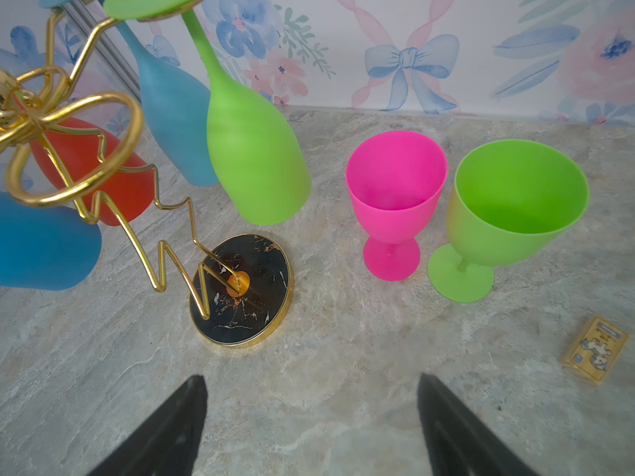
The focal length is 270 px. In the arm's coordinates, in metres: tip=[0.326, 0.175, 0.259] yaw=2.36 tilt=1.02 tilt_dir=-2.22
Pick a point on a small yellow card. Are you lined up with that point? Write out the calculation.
Small yellow card: pixel (589, 357)
Spot straight below the gripper: (355, 402)
Offset right in the image ≈ 0.233 m
Offset up in the image ≈ 0.033 m
Image right, in the arm's axes = (cos(yaw), sin(yaw)) = (cos(2.36), sin(2.36)) = (-0.710, 0.704)
Image up, in the arm's axes = (-sin(yaw), cos(yaw)) = (-0.704, -0.710)
Move = offset right · image right + offset up · image up = 0.233 · (-0.710, 0.704) + 0.033 · (-0.704, -0.710) = (-0.189, 0.141) m
New position = tip + move = (0.326, 0.175) + (-0.189, 0.141) = (0.137, 0.316) m
Length of the move = √((-0.189)² + 0.141²) = 0.236 m
Lined up (within 0.02 m)? 0.236 ≥ 0.02, so no
